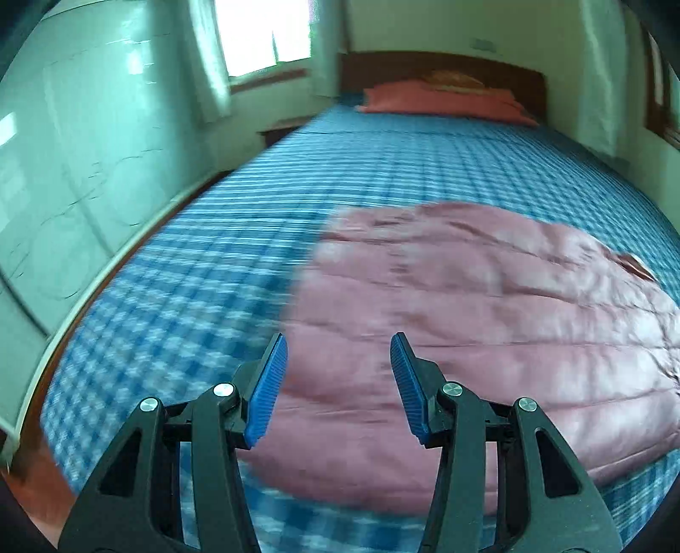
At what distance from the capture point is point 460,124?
2.835 feet

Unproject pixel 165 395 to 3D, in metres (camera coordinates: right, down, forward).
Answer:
(-0.168, 0.114, 0.191)

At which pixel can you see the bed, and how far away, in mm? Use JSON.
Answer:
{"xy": [204, 272], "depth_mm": 318}

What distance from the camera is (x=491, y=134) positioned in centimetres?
77.4

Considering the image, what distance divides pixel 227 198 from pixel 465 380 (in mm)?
510

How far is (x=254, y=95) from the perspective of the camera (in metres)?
1.63

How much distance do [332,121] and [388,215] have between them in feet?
2.92

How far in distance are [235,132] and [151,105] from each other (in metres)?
0.81

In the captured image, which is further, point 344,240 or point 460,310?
point 344,240

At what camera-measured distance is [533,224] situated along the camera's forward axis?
28.6 centimetres

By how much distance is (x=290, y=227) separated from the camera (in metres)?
0.37

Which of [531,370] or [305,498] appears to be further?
[531,370]

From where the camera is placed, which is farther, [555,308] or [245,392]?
[555,308]

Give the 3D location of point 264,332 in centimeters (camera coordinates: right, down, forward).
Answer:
(-7.3, 5.4, 24.2)

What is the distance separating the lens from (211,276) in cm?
31.1

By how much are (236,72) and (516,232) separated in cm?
244.6

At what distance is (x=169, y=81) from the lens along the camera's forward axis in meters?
1.34

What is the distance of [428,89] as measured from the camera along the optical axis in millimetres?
1110
